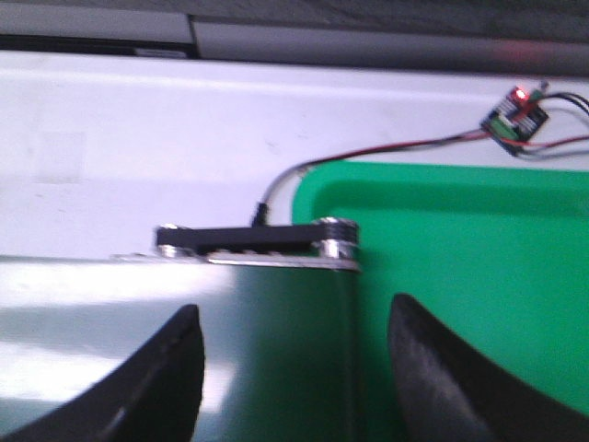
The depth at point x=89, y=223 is 31 cm.
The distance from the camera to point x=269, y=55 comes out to 37 cm.
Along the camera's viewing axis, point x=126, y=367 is 8 cm out.
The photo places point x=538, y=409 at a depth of 7 cm.
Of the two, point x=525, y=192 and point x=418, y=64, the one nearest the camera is point x=525, y=192.
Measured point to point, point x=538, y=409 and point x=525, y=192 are 27 cm apart.
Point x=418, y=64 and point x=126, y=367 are 35 cm apart.
